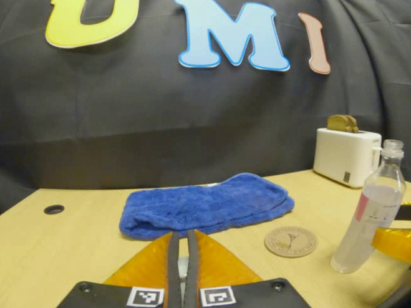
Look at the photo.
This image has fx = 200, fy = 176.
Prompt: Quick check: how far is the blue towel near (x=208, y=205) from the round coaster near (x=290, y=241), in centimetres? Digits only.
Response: 18.7

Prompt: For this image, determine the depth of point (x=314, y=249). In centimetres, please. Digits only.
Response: 26.7

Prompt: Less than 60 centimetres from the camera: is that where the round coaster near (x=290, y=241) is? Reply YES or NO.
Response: YES

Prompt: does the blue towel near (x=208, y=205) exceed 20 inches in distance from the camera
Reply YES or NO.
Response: NO

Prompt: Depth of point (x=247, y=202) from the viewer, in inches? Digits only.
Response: 16.1

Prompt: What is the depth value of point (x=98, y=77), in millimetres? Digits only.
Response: 462

